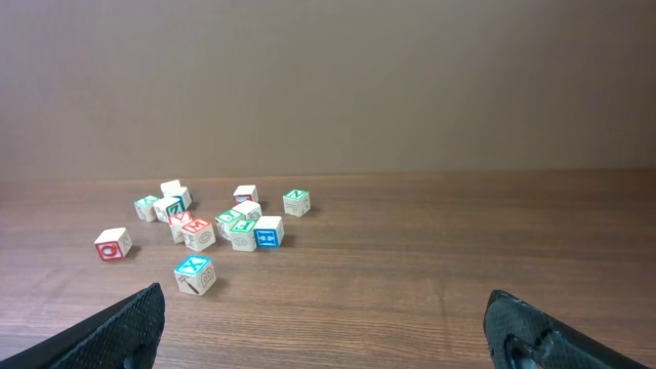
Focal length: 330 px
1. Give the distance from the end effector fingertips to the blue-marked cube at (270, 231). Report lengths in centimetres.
34.0 centimetres
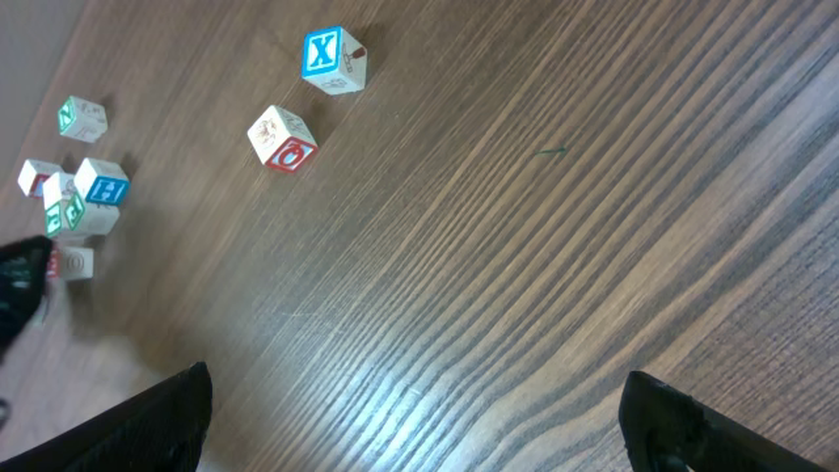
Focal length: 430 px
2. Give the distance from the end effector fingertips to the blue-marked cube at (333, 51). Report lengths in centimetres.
22.8 centimetres
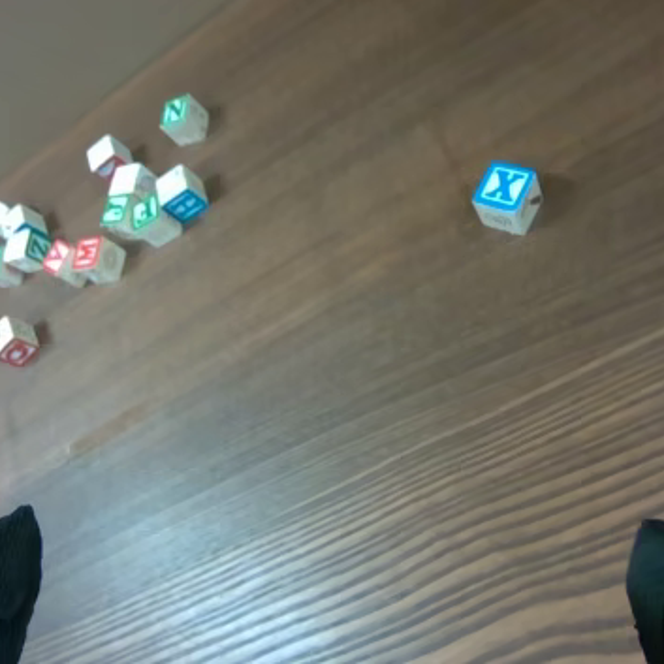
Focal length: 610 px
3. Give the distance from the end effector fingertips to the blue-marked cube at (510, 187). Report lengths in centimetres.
31.3 centimetres
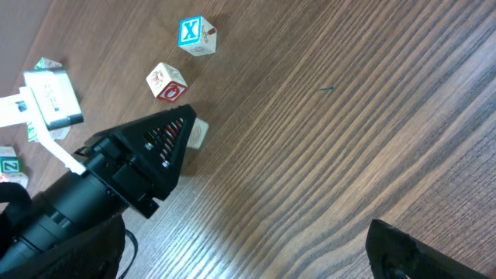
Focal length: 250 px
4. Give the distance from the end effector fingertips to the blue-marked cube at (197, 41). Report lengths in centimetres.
22.0 centimetres
